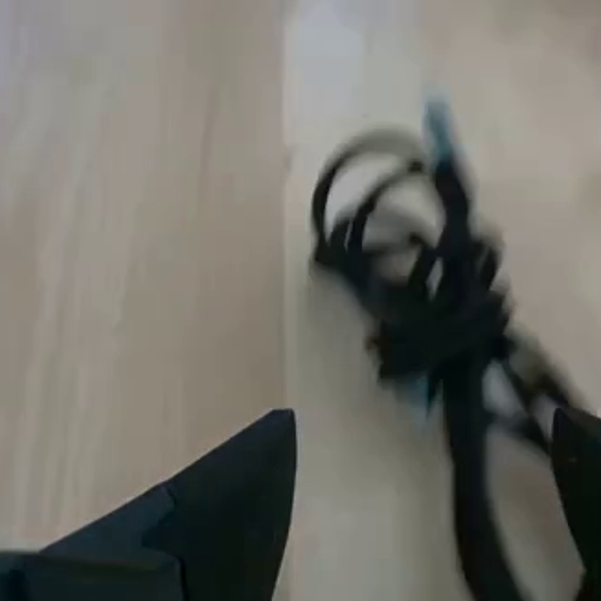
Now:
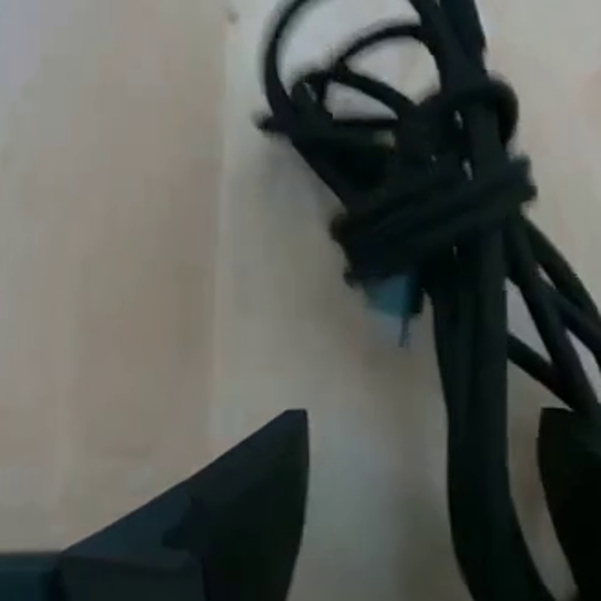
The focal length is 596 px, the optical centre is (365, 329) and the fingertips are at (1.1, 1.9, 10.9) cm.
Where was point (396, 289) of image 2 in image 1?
[420, 391]
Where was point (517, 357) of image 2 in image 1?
[512, 429]
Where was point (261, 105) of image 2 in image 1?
[312, 242]
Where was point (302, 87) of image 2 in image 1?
[339, 232]
